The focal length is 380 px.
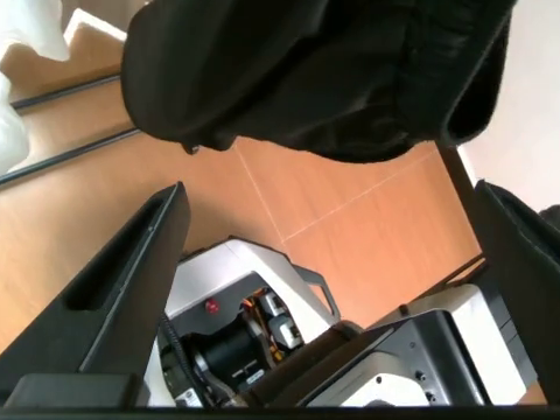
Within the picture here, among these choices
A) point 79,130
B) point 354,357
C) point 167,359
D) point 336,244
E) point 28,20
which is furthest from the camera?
point 336,244

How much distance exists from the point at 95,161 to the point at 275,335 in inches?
27.65

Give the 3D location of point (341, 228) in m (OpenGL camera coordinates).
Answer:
(0.231, -0.066, -1.380)

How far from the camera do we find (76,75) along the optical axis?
43.63 inches

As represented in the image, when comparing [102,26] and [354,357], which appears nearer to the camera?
[354,357]

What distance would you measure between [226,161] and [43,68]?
1.831 ft

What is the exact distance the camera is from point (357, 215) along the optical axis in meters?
1.411

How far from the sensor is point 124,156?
1.135 meters

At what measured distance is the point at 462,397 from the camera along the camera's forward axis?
15.04 inches

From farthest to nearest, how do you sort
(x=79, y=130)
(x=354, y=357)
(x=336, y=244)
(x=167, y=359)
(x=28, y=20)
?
1. (x=336, y=244)
2. (x=79, y=130)
3. (x=167, y=359)
4. (x=28, y=20)
5. (x=354, y=357)

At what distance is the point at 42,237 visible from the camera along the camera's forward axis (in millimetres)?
1046

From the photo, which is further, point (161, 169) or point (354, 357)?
point (161, 169)

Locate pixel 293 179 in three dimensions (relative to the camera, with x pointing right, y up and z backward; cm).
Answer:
(5.4, 10.7, -132.6)

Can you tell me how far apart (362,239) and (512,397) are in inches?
40.29

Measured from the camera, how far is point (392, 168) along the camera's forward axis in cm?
149.6

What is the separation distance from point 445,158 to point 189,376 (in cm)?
130.8

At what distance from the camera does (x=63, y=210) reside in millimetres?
1068

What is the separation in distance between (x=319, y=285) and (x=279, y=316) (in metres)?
0.143

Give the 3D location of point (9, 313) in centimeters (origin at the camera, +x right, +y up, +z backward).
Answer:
(-68.5, -26.4, -100.6)

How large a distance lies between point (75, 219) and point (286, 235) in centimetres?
62.9

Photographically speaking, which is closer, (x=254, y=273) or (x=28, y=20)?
(x=28, y=20)

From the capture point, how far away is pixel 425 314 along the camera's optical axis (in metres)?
0.389

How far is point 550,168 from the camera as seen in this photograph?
4.053ft
